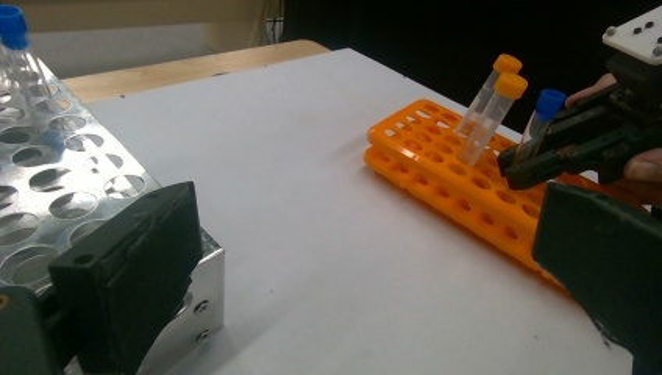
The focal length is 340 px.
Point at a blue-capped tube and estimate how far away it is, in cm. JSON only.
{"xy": [550, 102], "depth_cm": 24.5}
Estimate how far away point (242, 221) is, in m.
0.27
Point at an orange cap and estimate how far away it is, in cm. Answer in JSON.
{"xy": [511, 85], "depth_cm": 24.9}
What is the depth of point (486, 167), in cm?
30.9
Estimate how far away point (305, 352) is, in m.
0.20
